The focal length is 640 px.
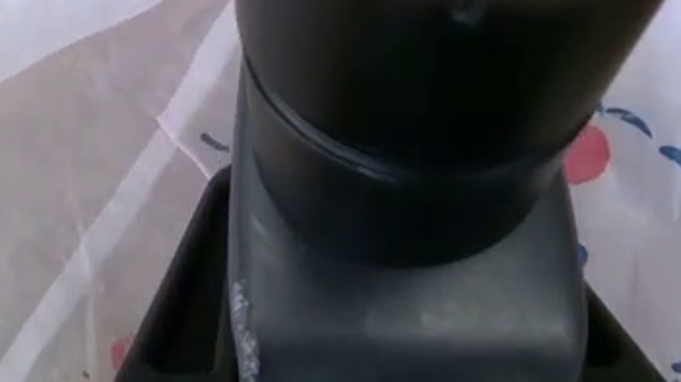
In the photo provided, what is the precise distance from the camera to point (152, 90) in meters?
0.179

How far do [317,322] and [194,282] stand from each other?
3.2 centimetres

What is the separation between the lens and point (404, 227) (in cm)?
6.3

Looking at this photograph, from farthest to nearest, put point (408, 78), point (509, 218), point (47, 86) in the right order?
point (47, 86) → point (509, 218) → point (408, 78)

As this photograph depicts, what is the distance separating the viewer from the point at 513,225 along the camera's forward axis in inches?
2.81

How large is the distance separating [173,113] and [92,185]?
3.1 centimetres

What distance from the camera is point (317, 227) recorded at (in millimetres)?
67

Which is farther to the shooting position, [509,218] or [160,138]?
[160,138]

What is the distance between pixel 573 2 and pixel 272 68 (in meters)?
0.024

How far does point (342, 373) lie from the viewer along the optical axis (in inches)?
2.68

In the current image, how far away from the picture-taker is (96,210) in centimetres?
17.1

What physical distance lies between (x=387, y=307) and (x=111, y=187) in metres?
0.127

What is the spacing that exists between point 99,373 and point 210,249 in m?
0.079

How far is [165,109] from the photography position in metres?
0.181

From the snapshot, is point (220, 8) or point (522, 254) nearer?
point (522, 254)

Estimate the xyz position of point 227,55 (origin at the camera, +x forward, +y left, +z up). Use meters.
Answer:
(0.185, 0.033, 0.040)

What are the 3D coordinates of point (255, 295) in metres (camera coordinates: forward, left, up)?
(0.069, 0.010, -0.012)

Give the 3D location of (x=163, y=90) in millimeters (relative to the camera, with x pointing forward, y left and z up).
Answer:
(180, 51, 29)

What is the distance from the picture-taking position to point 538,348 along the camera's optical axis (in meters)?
0.069

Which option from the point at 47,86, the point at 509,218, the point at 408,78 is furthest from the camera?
the point at 47,86

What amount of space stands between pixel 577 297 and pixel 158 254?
123mm

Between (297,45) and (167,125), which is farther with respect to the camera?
(167,125)

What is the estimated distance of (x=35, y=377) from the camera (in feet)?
0.497
